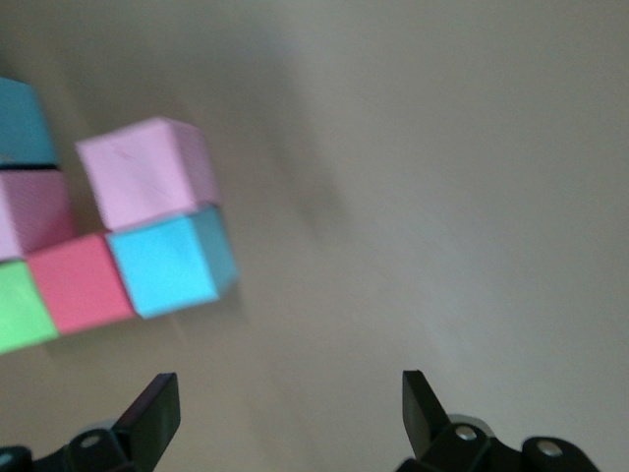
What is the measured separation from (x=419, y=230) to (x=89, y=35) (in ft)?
0.979

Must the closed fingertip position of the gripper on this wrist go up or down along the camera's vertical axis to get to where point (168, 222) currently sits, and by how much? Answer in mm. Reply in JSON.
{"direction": "up", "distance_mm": 70}

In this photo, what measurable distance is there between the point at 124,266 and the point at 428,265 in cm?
23.0

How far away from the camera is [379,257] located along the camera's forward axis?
1.028 ft

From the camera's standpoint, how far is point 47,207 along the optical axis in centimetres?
28.6

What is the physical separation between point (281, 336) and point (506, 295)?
0.193 m

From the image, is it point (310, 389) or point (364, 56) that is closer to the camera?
point (364, 56)

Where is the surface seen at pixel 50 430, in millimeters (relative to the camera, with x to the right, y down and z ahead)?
(-254, 184, 359)

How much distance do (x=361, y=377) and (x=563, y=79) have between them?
0.287 meters

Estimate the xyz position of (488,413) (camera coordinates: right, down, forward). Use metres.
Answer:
(0.154, 0.157, 0.337)

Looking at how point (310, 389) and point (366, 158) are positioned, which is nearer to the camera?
point (366, 158)

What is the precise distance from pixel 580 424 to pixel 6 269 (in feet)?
1.569

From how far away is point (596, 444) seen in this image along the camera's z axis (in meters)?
0.339

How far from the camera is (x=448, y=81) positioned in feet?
0.935

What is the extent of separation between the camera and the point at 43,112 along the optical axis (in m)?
0.302

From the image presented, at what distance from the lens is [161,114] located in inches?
11.77

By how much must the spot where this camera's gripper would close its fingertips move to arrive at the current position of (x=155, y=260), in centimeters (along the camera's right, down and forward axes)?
(-9.8, -4.5, 9.1)

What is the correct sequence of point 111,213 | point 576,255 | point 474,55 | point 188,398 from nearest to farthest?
1. point 111,213
2. point 474,55
3. point 576,255
4. point 188,398

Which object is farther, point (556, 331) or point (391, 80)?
point (556, 331)

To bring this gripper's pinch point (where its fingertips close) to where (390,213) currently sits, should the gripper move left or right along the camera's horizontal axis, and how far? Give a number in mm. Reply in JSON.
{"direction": "right", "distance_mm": 70}

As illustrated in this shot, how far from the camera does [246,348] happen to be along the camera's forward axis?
0.335 m

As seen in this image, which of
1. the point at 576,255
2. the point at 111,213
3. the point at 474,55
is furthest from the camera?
the point at 576,255

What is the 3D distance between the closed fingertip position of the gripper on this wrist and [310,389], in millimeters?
192

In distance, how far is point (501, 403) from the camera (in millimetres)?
334

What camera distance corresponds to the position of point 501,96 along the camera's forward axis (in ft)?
0.936

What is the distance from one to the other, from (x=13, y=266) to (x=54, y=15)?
7.57 inches

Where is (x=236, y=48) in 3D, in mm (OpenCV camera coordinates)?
(-61, -143, 287)
